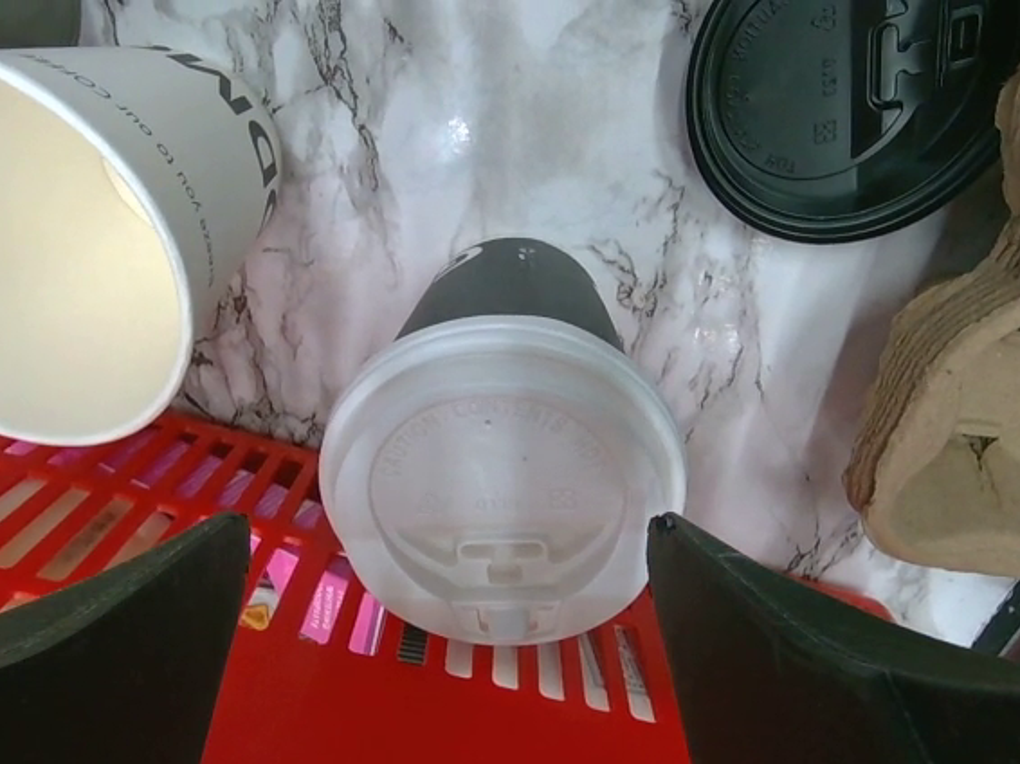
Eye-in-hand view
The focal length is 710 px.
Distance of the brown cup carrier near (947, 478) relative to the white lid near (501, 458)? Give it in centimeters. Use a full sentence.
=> A string stretched from the white lid near (501, 458) to the brown cup carrier near (947, 478) would measure 18.1 cm.
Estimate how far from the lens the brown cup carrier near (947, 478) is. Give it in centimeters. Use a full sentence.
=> The distance from the camera to the brown cup carrier near (947, 478) is 24.4 cm.
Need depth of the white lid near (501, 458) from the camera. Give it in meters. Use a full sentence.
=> Measured from the camera, the white lid near (501, 458) is 0.157 m away.
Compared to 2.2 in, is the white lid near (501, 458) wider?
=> Yes
